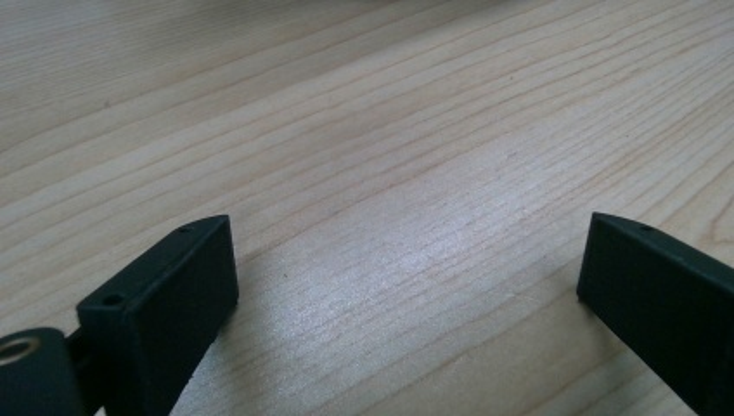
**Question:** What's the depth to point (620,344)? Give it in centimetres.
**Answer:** 11.8 centimetres

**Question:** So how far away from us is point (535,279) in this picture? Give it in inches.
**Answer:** 5.2 inches

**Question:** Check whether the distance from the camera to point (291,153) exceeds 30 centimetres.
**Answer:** no

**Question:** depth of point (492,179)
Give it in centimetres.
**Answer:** 15.2 centimetres

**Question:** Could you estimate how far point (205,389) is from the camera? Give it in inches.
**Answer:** 4.0 inches

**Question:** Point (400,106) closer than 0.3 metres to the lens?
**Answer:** yes

